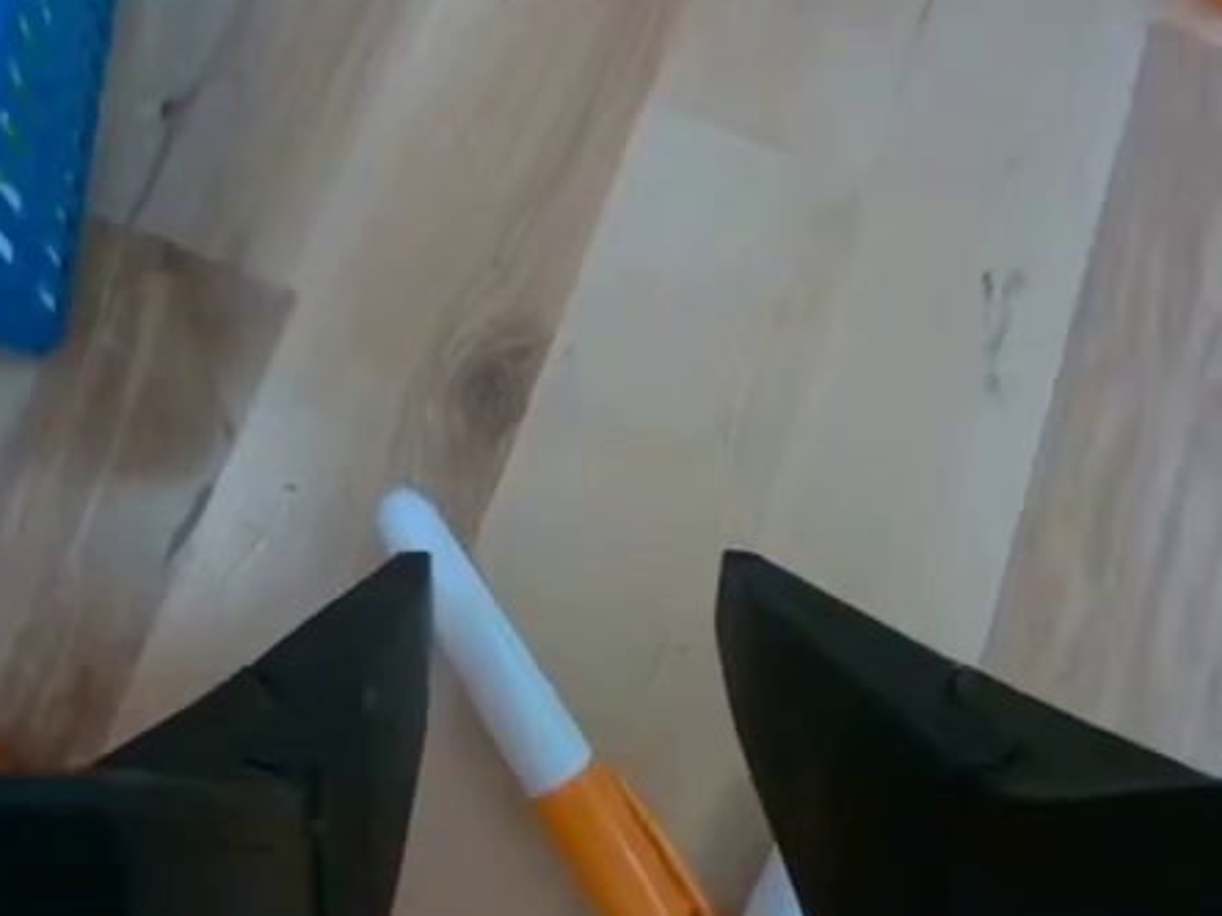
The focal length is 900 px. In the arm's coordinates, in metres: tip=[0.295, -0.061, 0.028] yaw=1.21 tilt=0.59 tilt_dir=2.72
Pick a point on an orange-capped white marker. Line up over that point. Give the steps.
Orange-capped white marker: pixel (638, 884)
Going straight down, the gripper lands at: (552, 614)
Gap right in the image ≈ 0.011 m
Gap up in the image ≈ -0.040 m
Image right, in the arm's axes = (cos(yaw), sin(yaw)) = (cos(1.21), sin(1.21)) = (0.353, 0.936)
Image up, in the arm's axes = (-sin(yaw), cos(yaw)) = (-0.936, 0.353)
Move = gap right × image right + gap up × image up = 0.011 × (0.353, 0.936) + (-0.040) × (-0.936, 0.353) = (0.041, -0.004) m
New position = tip + move = (0.295, -0.061) + (0.041, -0.004) = (0.336, -0.065) m
Distance to move = √(0.041² + (-0.004)²) = 0.041 m
Lined up before moving (within 0.02 m)? 0.041 ≥ 0.02, so no
